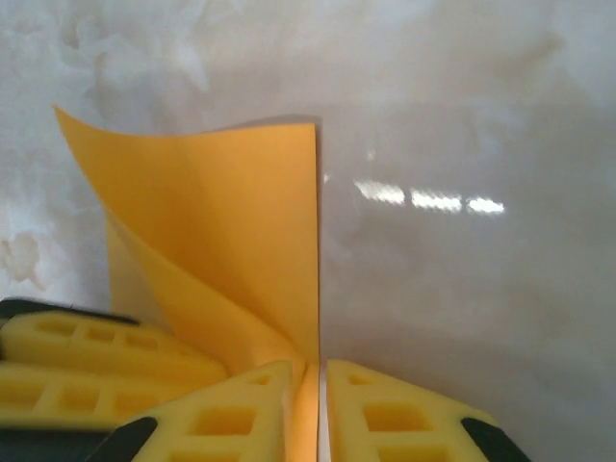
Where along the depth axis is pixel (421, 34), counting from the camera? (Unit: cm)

About 7.9 centimeters from the camera.

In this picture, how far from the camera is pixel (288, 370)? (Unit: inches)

3.3 inches, roughly.

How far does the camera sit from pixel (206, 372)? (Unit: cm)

11.4 centimeters from the camera.

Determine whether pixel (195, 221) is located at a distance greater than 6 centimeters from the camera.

Yep

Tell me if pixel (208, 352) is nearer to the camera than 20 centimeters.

Yep

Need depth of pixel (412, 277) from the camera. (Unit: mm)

Pixel (412, 277) sits about 86 millimeters away.

